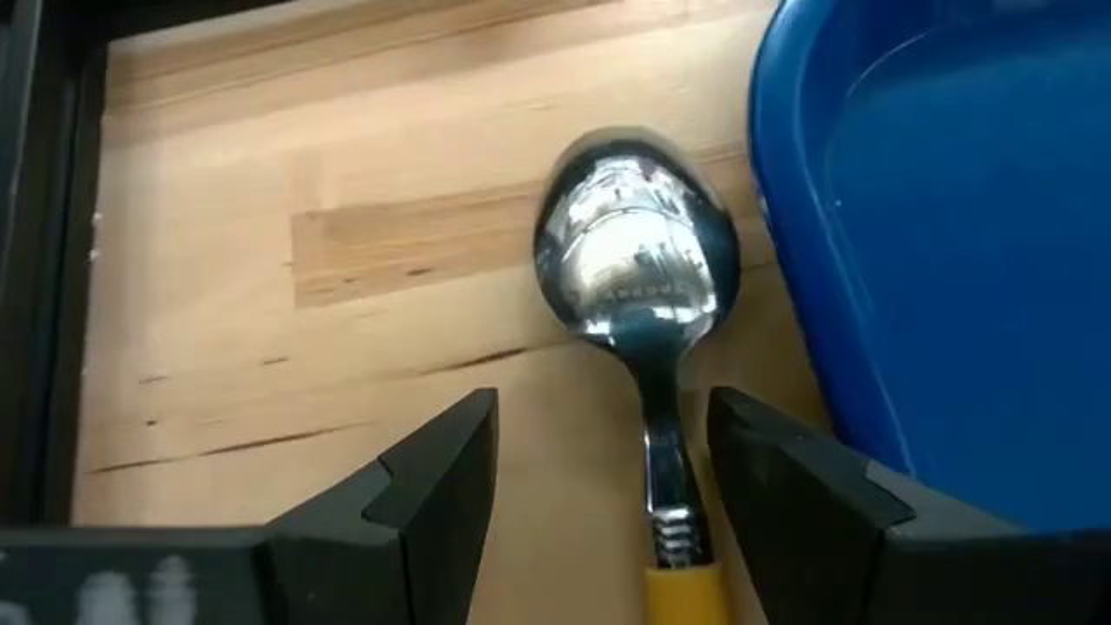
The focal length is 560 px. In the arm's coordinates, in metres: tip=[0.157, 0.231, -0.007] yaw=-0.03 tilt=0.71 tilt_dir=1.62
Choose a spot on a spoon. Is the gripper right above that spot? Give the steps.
Spoon: at (641, 276)
Spot straight below the gripper: (610, 423)
Gap right in the picture: about 0.005 m
Gap up in the picture: about 0.022 m
Picture right, in the arm's axes = (cos(yaw), sin(yaw)) = (cos(-0.03), sin(-0.03)) = (1.000, -0.030)
Picture up, in the arm's axes = (-sin(yaw), cos(yaw)) = (0.030, 1.000)
Move = gap right * picture right + gap up * picture up = 0.005 * (1.000, -0.030) + 0.022 * (0.030, 1.000) = (0.006, 0.022) m
Goal = tip + move = (0.157, 0.231) + (0.006, 0.022) = (0.163, 0.253) m
Length of the move = sqrt(0.006^2 + 0.022^2) = 0.023 m
Lined up (within 0.02 m)? 0.023 >= 0.02, so no
